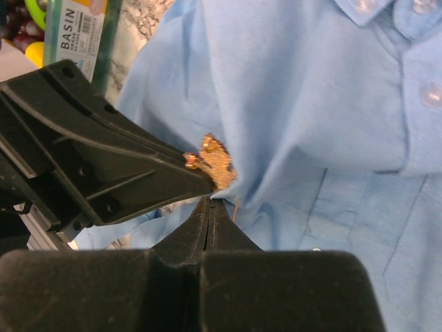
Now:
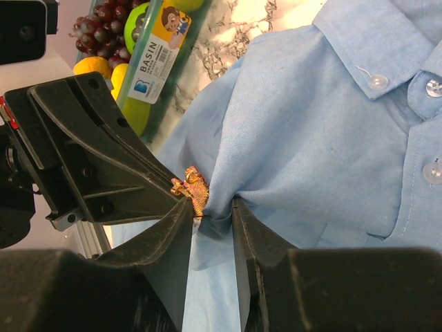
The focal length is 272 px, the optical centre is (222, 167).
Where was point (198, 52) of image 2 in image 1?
[128, 16]
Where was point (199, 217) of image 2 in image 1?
moved
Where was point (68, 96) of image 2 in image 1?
moved
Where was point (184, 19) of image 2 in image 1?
out of view
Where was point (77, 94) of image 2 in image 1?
moved
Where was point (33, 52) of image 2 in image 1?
out of view
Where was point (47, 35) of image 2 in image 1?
out of view
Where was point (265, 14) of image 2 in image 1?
out of view
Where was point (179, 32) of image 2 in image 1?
out of view
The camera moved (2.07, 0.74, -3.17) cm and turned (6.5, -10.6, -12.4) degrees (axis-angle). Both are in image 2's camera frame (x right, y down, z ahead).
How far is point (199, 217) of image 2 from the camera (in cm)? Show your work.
Same point in image 1: it moved, so can't triangulate
Estimated depth ~ 15.0 cm
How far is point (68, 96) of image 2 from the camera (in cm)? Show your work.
Same point in image 1: it moved, so can't triangulate
Estimated depth ~ 17.3 cm
